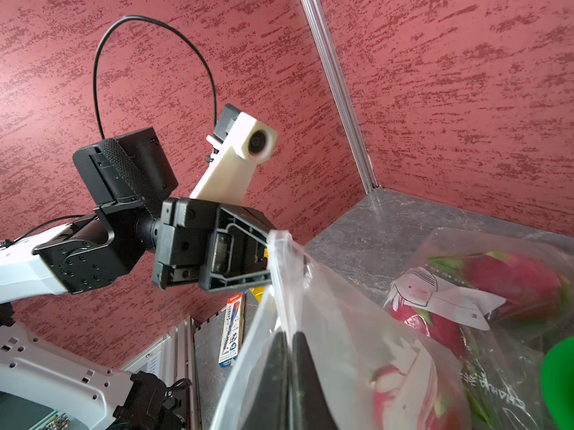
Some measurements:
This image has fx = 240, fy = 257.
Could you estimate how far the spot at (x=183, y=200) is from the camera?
In this image, the depth of the spot at (x=183, y=200) is roughly 0.18 m.
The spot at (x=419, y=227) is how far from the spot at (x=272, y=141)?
The spot at (x=419, y=227) lies at a distance from the spot at (x=272, y=141) of about 0.52 m.
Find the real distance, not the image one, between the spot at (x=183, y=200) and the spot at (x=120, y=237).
The spot at (x=120, y=237) lies at a distance from the spot at (x=183, y=200) of about 0.11 m.
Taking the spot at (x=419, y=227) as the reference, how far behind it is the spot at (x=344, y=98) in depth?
The depth offset of the spot at (x=344, y=98) relative to the spot at (x=419, y=227) is 0.13 m.
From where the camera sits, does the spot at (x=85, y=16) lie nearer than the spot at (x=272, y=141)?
no
